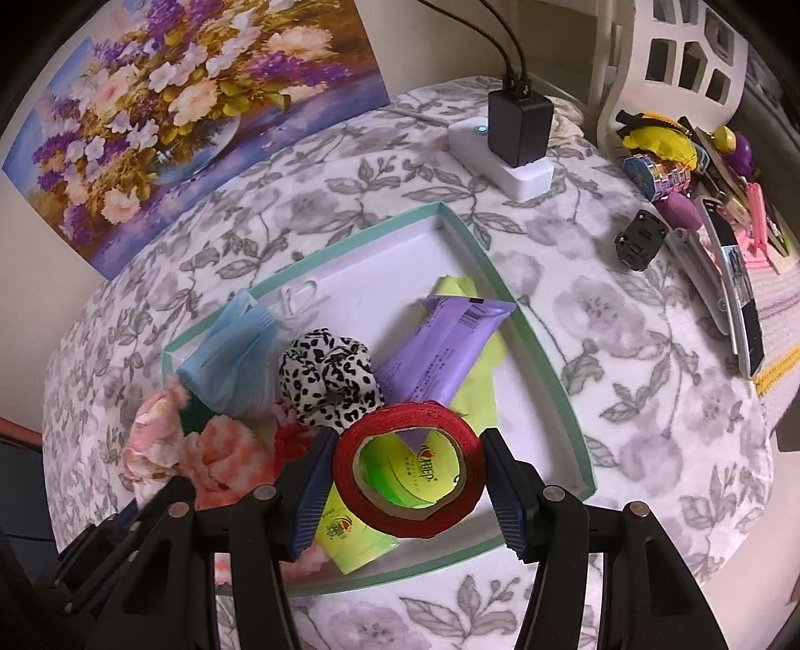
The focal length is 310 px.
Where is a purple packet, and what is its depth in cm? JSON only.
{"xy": [434, 362], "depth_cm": 16.4}
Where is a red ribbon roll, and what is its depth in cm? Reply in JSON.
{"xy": [365, 502], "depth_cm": 10.0}
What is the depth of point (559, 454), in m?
0.168
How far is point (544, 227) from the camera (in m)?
0.225
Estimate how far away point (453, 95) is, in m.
0.318
